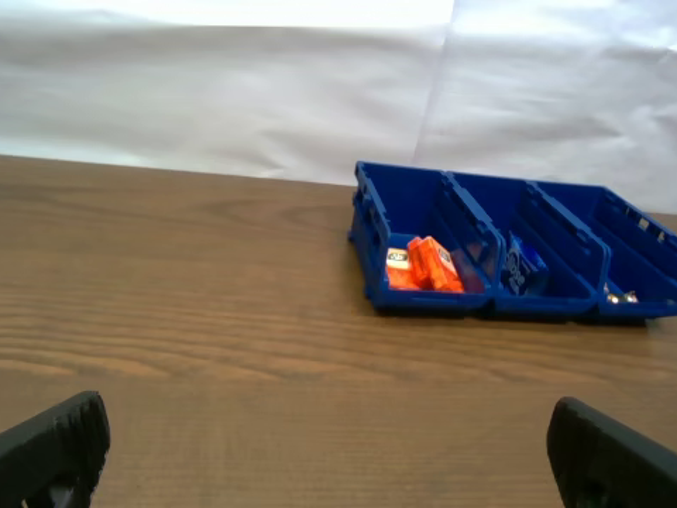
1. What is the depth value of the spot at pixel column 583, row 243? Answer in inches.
16.5
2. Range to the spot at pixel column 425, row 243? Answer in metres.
0.416
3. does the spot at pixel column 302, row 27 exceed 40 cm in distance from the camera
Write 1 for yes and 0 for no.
1
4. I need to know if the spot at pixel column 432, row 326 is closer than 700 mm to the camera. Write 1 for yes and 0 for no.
1
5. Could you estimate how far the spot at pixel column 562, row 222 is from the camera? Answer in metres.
0.447
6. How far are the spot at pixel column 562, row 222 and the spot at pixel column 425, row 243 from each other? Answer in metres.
0.141
